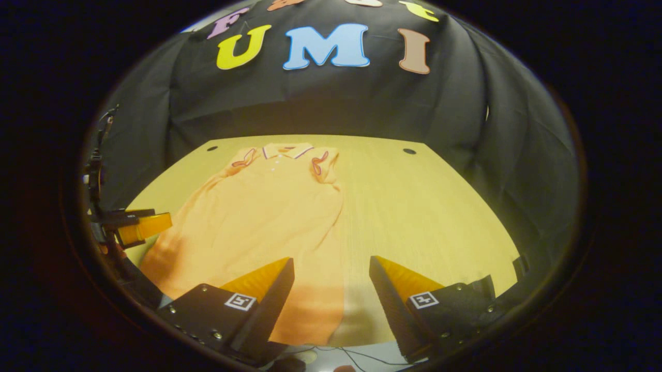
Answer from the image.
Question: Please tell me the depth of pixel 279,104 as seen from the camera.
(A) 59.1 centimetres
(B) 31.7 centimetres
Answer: A

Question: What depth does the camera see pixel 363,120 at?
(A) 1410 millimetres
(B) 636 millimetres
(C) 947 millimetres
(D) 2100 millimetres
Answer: B

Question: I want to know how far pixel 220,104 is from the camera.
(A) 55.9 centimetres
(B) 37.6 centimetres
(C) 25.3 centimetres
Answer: A

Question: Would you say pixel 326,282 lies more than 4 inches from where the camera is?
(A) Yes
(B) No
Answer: A

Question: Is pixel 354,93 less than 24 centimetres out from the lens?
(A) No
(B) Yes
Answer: A

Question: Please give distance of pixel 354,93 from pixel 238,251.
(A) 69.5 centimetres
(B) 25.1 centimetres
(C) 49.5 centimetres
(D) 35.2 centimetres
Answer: A

